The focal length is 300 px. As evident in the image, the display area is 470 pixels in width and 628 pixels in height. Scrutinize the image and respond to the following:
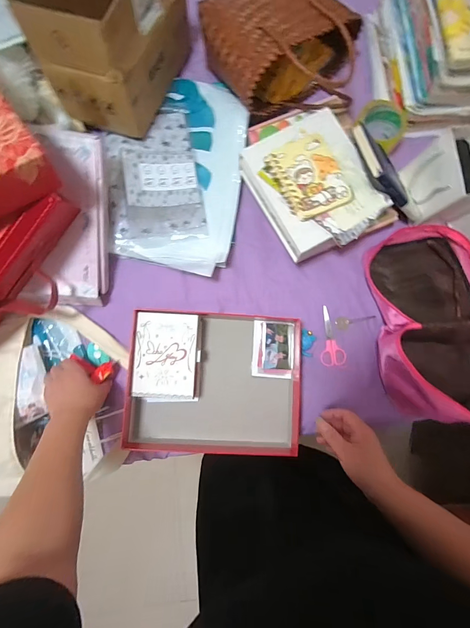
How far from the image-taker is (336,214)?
51.6cm

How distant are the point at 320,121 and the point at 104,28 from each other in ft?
1.199

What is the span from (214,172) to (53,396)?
0.498 m

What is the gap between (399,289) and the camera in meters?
0.591

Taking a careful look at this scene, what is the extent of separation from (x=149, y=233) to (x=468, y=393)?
2.307 ft

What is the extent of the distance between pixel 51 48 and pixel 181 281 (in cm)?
39.7

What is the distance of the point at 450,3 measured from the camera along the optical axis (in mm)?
522

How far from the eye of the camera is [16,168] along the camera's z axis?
1.187ft

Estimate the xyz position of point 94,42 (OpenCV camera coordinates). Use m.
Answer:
(-0.197, -0.379, 0.419)

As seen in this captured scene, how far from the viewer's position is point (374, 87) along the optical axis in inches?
25.62

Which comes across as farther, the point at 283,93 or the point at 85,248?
the point at 283,93

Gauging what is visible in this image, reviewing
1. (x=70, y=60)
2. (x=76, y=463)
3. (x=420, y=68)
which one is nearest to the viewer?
(x=76, y=463)

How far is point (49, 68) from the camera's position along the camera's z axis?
488 mm

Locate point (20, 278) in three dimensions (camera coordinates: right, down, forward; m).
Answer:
(-0.347, -0.057, 0.484)

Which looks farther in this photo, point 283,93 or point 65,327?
point 283,93

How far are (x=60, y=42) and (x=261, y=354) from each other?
569 mm

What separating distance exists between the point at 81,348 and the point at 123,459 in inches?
8.73

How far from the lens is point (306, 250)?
0.516 meters

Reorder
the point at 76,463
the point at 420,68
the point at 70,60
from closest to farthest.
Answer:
the point at 76,463, the point at 70,60, the point at 420,68

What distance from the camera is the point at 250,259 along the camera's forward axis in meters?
0.604

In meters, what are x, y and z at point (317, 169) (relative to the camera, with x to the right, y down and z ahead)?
(0.144, -0.251, 0.521)

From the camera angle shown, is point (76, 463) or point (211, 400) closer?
point (76, 463)

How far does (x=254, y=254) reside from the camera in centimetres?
60.5
